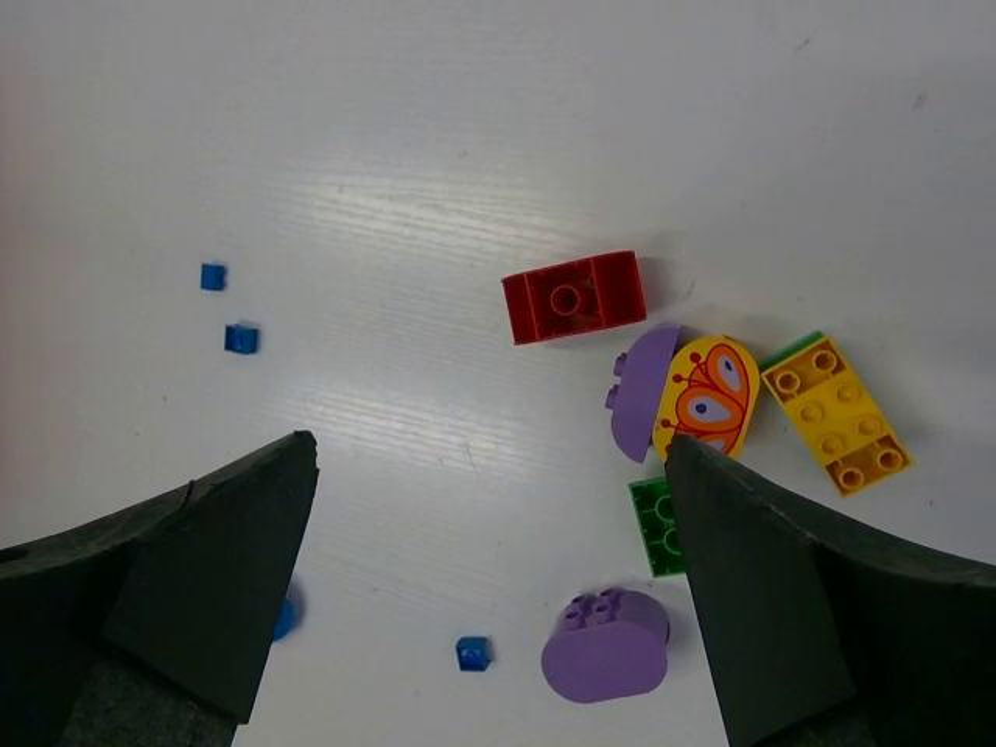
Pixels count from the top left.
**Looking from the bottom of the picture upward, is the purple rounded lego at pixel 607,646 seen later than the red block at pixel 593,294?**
No.

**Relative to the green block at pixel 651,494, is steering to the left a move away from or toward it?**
Away from.

